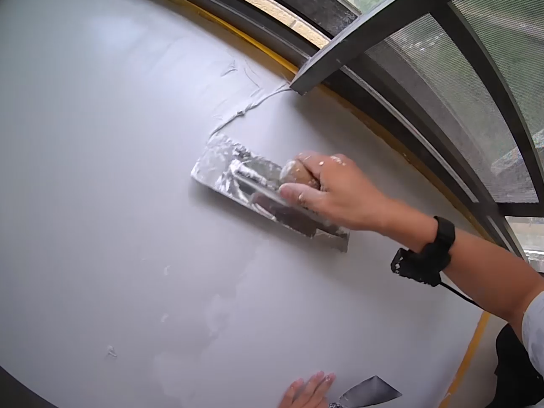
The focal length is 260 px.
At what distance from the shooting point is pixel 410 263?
0.285 meters

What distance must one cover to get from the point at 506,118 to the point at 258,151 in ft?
1.057

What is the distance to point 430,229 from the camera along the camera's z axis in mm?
239

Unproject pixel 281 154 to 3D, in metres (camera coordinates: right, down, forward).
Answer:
(0.013, -0.071, 0.370)

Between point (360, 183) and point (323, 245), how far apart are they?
141 mm

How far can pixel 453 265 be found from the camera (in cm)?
24.0

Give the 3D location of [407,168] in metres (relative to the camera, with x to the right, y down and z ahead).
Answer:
(0.264, -0.070, 0.454)

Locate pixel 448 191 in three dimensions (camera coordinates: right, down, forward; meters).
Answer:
(0.369, -0.027, 0.456)

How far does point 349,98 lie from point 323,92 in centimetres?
4.1

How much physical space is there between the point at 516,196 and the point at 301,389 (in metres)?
0.527

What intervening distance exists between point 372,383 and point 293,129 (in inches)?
16.48

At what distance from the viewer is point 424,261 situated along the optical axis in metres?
0.256

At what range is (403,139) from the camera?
390 mm

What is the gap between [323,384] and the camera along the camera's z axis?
380 millimetres

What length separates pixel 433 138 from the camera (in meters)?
0.303

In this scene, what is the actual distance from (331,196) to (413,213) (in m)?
0.091

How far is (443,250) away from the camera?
0.767 ft

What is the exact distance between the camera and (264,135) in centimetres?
36.2
